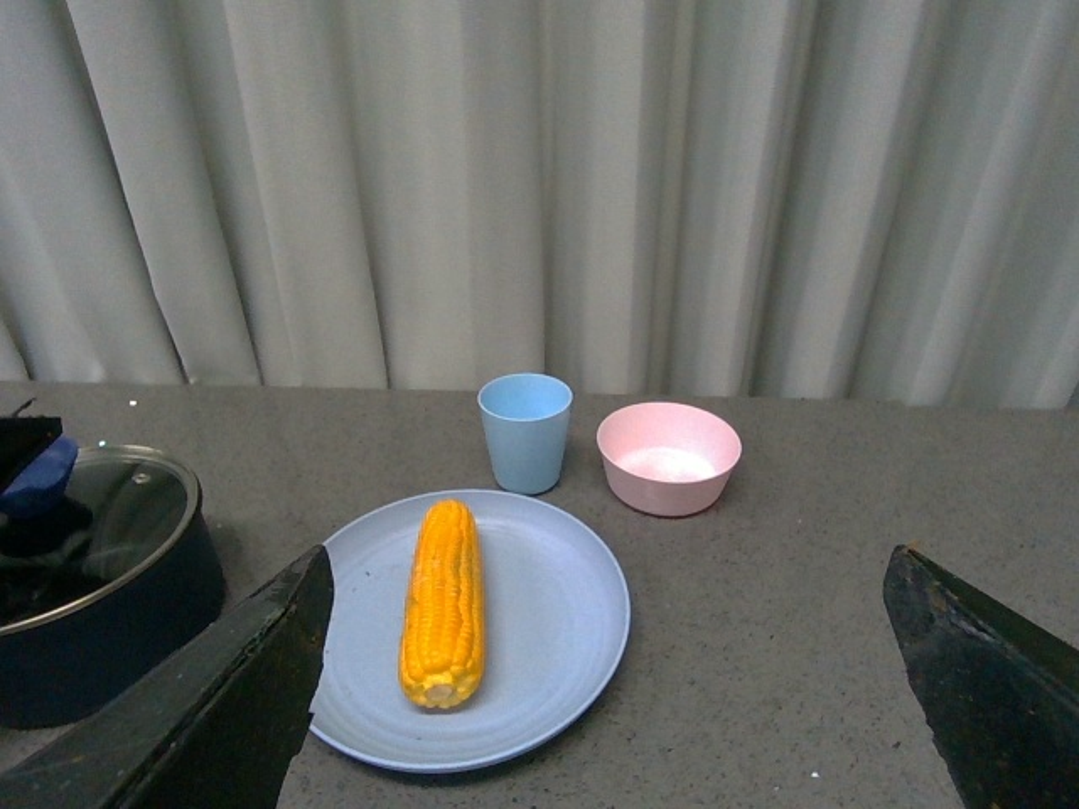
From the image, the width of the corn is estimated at 0.046 m.
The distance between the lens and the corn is 0.369 m.
